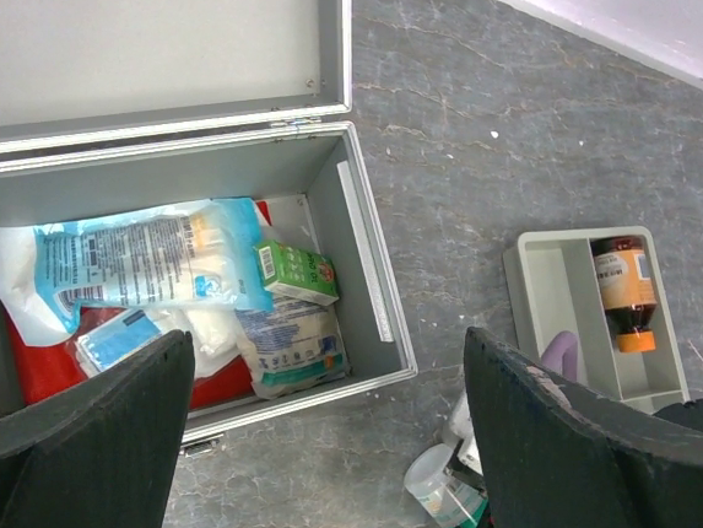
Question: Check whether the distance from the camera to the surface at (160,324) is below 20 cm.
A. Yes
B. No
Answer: B. No

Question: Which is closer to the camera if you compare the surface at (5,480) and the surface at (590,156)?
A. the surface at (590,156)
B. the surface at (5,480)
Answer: B. the surface at (5,480)

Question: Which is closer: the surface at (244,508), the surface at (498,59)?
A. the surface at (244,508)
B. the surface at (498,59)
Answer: A. the surface at (244,508)

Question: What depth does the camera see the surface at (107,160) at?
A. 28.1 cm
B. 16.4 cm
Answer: A. 28.1 cm

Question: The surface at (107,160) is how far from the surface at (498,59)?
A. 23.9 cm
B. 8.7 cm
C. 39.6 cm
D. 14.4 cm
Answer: C. 39.6 cm

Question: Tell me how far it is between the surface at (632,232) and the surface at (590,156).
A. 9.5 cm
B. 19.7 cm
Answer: A. 9.5 cm

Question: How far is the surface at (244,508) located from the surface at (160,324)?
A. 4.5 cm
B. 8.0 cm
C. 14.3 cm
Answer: C. 14.3 cm

